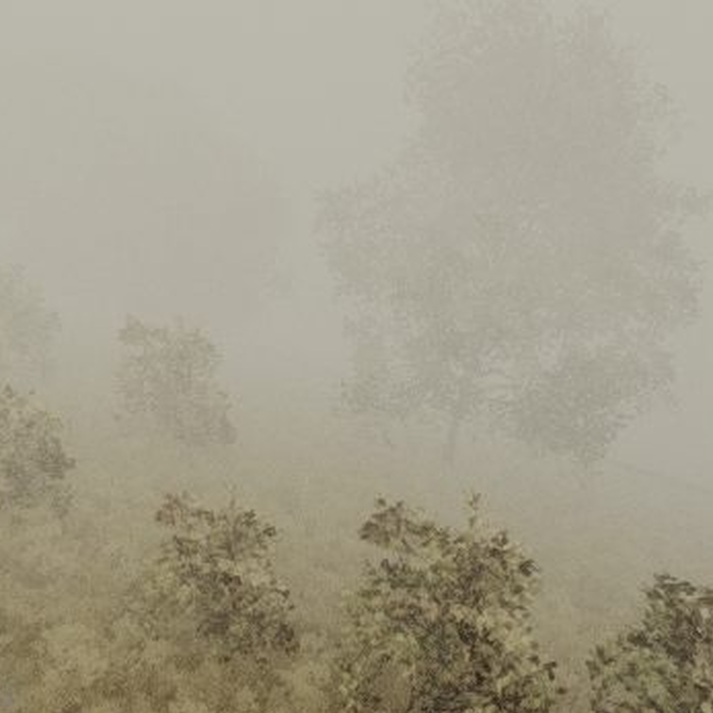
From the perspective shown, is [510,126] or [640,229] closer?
[510,126]

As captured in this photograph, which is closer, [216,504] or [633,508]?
[216,504]

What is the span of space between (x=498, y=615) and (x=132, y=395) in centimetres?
1269

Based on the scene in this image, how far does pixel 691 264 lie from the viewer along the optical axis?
931 inches

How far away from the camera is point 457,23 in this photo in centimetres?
2400

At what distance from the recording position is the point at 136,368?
56.2ft

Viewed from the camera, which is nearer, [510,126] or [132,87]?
[510,126]

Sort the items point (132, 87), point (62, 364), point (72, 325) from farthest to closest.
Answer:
point (132, 87), point (72, 325), point (62, 364)

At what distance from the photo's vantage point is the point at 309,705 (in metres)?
7.26

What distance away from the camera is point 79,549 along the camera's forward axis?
10.6 m

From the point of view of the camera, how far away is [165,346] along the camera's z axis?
17.6 meters

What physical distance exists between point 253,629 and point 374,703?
6.07 feet

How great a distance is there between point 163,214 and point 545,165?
2933 centimetres

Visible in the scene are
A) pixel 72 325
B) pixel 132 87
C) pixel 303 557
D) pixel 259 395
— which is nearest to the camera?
pixel 303 557

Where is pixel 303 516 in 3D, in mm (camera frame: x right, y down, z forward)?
(-1275, 3782, 15298)

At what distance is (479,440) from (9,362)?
2406 cm

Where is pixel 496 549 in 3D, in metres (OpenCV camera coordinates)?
(1.61, 2.25, 7.61)

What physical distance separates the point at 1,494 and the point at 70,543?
54.6 inches

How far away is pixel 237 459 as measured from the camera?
18.1 meters
